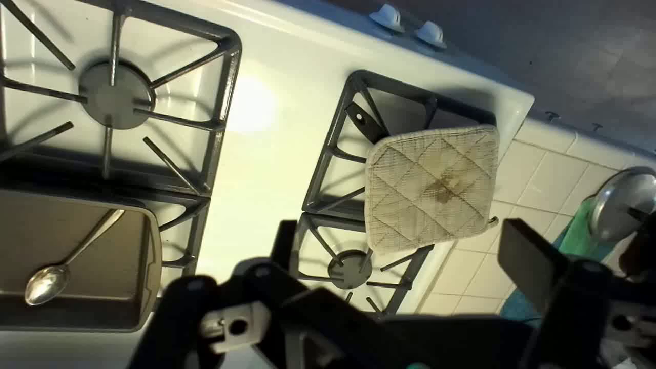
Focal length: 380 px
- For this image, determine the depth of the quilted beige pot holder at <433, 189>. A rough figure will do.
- about 53 cm
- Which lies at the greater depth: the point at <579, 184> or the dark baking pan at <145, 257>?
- the point at <579, 184>
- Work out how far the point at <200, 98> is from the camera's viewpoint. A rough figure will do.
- about 48 cm
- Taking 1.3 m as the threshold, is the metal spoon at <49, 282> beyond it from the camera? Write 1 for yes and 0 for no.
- 0
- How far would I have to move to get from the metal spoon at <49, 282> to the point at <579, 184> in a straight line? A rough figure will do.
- about 89 cm
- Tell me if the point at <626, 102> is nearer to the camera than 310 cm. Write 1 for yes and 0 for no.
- 1
